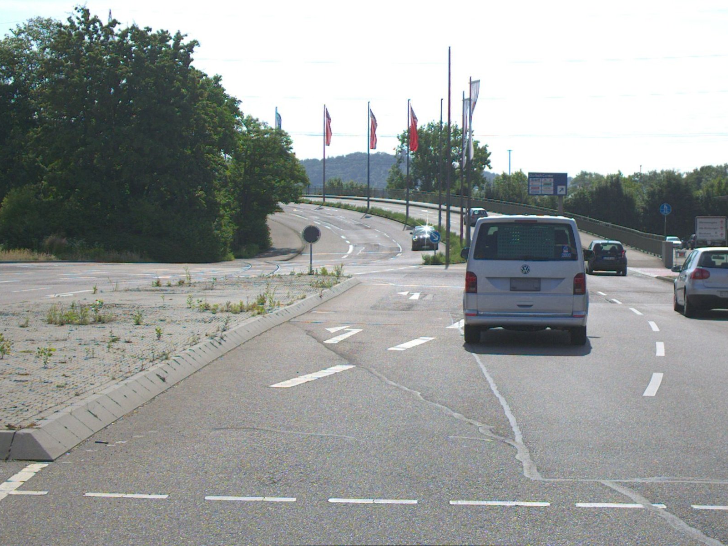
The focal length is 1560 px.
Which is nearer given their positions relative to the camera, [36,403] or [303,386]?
[36,403]

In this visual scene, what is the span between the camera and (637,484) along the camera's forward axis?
9895 mm

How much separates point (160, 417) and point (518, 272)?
32.6ft

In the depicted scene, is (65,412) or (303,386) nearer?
(65,412)

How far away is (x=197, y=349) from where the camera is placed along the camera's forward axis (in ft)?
61.6

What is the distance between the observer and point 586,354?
70.7 ft

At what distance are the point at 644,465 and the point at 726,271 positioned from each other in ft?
70.0

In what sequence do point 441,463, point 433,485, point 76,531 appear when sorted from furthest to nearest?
1. point 441,463
2. point 433,485
3. point 76,531

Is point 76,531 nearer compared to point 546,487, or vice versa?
point 76,531

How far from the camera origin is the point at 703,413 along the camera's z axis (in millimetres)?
13876

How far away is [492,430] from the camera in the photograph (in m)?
12.6

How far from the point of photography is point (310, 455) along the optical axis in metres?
10.9

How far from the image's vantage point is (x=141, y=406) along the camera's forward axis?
1347 cm

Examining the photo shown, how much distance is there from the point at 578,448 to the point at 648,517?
2742 millimetres

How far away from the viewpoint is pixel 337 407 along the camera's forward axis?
14.2 metres

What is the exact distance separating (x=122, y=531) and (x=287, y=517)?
0.94 m

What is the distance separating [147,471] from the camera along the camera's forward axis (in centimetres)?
1006

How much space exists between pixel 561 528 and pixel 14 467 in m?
3.76

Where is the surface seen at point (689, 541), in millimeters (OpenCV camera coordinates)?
(1676, 1376, 8010)

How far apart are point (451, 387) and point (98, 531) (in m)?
8.59

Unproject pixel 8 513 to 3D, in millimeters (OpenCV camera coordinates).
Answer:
(-1935, 1302, 8524)

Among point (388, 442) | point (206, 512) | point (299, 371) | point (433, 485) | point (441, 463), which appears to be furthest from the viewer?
point (299, 371)

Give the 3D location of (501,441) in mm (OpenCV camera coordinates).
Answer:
(1042, 1270, 11812)
